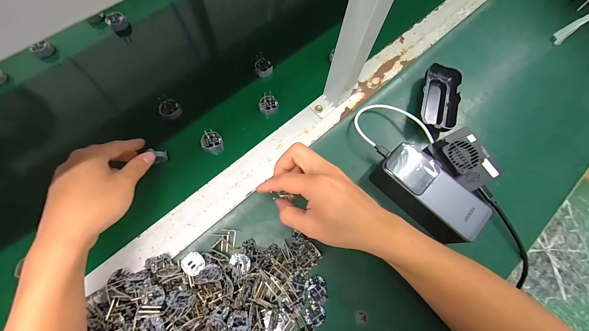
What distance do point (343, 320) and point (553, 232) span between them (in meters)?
0.865

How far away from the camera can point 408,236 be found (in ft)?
0.819

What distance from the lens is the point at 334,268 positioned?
0.313 metres

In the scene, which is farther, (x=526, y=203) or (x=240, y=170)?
(x=526, y=203)

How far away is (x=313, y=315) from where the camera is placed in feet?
0.971

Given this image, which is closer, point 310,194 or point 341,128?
point 310,194

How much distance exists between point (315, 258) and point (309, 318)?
2.56 inches

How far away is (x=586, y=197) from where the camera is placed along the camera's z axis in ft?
3.436

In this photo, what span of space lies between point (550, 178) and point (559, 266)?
44.3cm

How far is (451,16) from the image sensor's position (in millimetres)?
453

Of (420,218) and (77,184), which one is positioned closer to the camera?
(77,184)

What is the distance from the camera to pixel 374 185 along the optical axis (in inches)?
13.94

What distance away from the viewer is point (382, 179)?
0.344 metres

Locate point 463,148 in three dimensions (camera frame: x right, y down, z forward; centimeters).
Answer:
(21.3, -2.1, 32.4)

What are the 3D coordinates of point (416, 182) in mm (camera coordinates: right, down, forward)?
(147, 21, 308)

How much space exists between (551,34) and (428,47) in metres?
0.231

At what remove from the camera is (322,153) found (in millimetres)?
371

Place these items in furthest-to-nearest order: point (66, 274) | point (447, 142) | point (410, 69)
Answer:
point (410, 69) > point (447, 142) > point (66, 274)

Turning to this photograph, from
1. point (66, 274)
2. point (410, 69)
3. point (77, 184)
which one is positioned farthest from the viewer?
point (410, 69)

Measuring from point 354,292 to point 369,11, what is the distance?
301 millimetres

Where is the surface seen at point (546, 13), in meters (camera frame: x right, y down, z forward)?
(0.472, -0.284, 0.479)

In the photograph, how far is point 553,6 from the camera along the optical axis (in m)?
0.474

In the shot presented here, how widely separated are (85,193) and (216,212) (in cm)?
13.6
